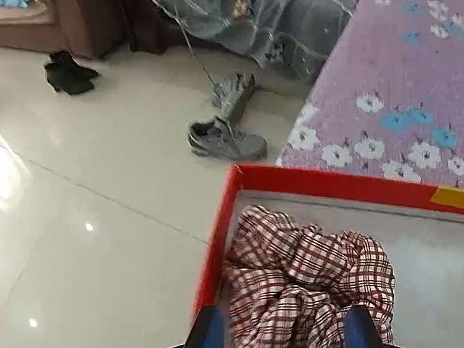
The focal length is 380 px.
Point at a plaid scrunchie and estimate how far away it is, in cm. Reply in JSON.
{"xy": [307, 287], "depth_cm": 17.2}
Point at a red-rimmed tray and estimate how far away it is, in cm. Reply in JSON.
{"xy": [418, 192], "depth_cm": 20.8}
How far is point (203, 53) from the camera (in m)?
1.49
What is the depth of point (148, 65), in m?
1.48
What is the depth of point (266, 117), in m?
1.30
